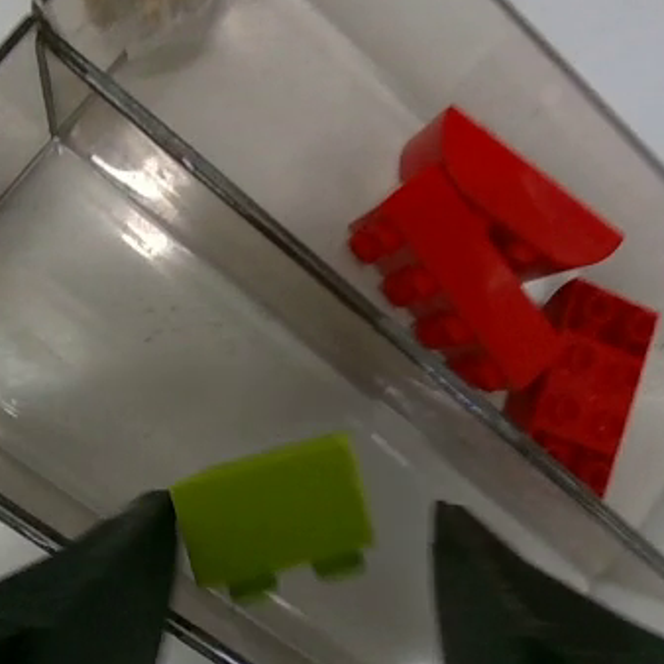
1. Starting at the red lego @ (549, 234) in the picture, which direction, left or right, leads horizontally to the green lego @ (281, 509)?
Left.
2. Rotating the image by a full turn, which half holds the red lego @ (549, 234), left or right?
Right.
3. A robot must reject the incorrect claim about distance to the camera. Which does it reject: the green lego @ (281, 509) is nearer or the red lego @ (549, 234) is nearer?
The red lego is nearer.
